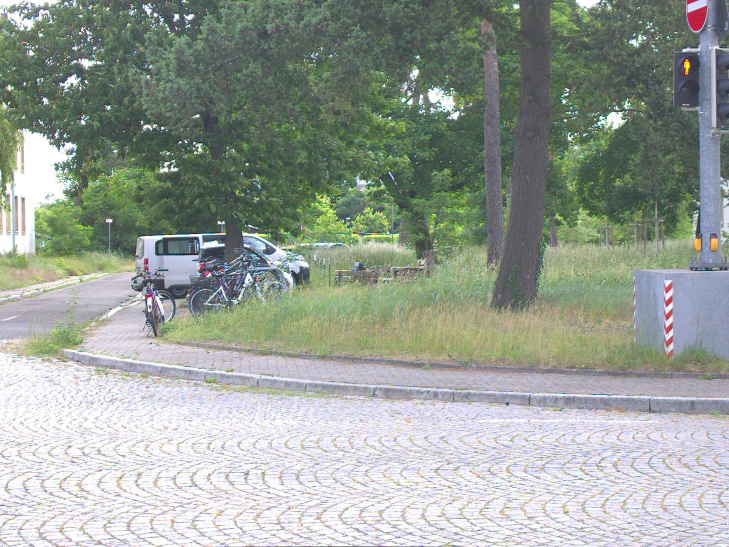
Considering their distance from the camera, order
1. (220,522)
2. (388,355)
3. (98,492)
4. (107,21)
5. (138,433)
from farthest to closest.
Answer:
(107,21)
(388,355)
(138,433)
(98,492)
(220,522)

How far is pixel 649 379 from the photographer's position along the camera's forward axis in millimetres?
16402

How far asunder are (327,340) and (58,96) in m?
19.3

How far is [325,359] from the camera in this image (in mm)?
19194

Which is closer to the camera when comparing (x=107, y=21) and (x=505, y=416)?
(x=505, y=416)

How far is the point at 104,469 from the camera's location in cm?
1026

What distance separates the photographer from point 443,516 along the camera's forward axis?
337 inches

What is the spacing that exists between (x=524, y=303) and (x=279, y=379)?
808 centimetres

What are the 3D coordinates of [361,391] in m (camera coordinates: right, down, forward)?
(-0.02, 1.23, 16.37)

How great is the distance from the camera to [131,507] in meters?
8.93

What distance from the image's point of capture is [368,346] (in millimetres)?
19511

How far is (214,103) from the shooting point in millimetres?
19724

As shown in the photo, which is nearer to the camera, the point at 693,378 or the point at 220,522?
the point at 220,522

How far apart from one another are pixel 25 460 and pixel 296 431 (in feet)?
7.80

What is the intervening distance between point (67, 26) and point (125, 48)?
10.6 ft

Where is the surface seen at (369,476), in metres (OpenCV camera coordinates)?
(0.03, 1.28, 9.96)

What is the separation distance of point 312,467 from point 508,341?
8.93m

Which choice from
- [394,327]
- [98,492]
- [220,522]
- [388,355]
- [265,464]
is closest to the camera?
[220,522]

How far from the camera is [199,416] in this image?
538 inches

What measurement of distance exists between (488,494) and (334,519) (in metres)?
1.16

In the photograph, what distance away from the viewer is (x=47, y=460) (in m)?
10.9

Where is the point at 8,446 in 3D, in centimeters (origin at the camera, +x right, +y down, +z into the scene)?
(-266, 129, 1161)

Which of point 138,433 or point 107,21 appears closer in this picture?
point 138,433
